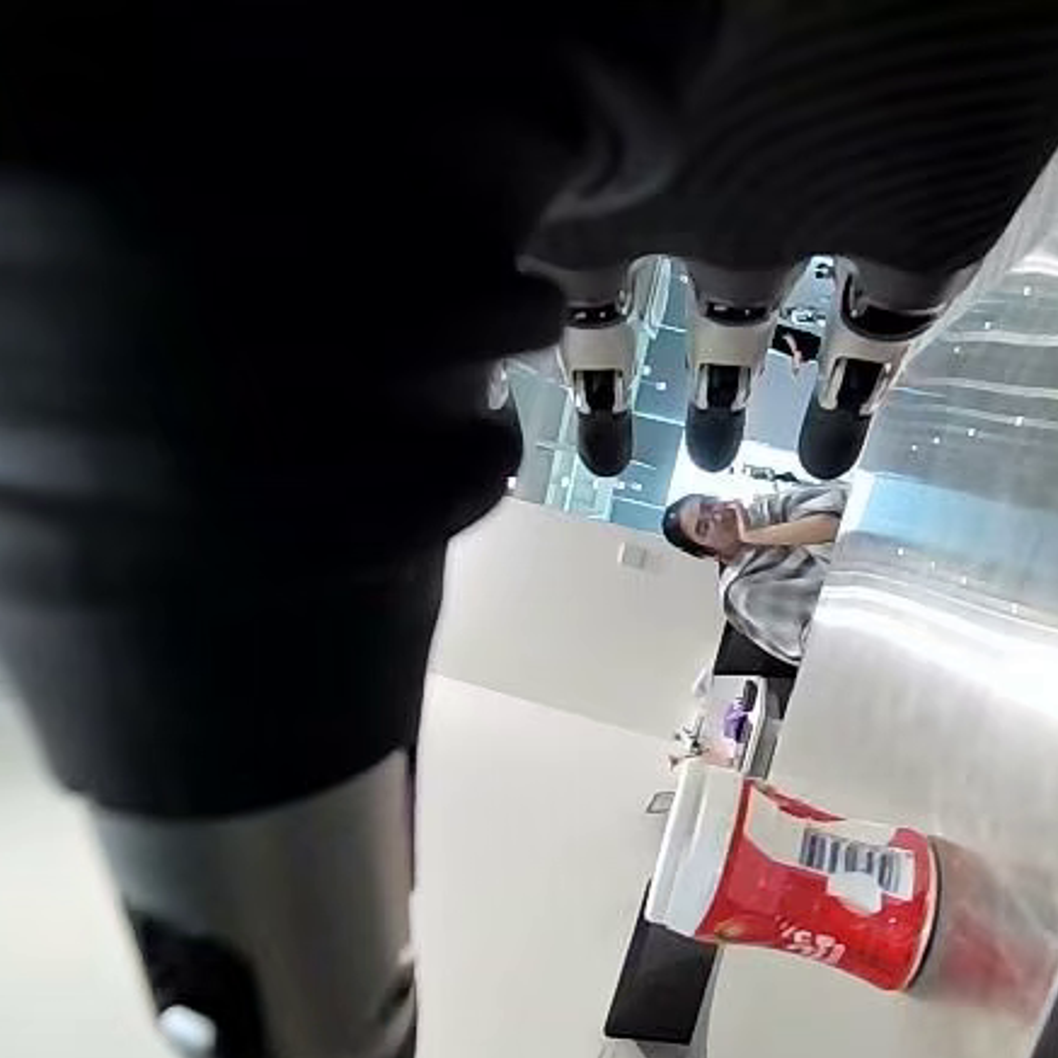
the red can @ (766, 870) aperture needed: 5 cm
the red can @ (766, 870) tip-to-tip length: 9 cm
